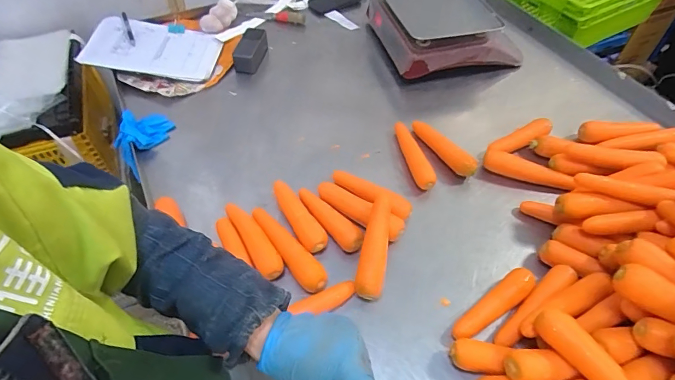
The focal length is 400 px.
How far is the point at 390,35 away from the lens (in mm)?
1043

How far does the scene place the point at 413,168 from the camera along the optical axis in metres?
0.801

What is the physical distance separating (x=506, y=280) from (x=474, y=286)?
0.052 meters

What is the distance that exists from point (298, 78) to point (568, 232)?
28.18 inches

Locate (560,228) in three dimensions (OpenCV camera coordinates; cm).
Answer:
(40.1, 6.8, 71.9)

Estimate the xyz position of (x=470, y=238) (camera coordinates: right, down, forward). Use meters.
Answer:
(0.243, 0.089, 0.733)

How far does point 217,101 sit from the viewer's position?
966 mm

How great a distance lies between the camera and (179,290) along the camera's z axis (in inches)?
14.66

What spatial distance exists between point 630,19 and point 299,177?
1.653 m

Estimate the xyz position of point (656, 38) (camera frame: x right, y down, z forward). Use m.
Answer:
(1.500, -0.714, 1.880)

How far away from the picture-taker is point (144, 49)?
105.9 cm

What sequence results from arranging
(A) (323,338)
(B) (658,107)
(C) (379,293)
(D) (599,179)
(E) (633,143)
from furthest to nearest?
(B) (658,107)
(E) (633,143)
(D) (599,179)
(C) (379,293)
(A) (323,338)

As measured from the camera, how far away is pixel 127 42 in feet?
3.447

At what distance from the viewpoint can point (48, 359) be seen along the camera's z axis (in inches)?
7.55

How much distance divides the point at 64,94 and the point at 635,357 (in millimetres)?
1277

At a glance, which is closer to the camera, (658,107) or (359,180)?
(359,180)

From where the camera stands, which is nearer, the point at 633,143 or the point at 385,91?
the point at 633,143

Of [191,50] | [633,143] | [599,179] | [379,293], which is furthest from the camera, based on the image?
[191,50]

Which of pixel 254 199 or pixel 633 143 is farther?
pixel 633 143

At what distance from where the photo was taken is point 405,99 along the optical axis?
1.014 metres

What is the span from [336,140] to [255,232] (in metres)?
0.281

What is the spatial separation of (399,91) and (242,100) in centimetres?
40.2

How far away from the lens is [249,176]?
2.699 ft
